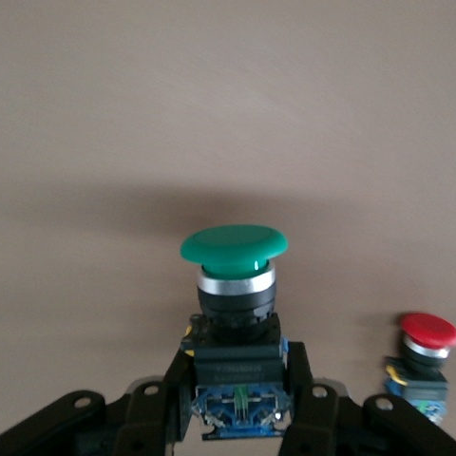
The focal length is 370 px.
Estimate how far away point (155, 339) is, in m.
0.256
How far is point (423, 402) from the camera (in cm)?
25.6
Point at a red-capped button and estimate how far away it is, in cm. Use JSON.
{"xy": [431, 332], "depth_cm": 25.1}
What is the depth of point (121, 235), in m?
0.239
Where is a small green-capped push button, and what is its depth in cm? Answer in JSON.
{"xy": [233, 252], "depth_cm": 13.1}
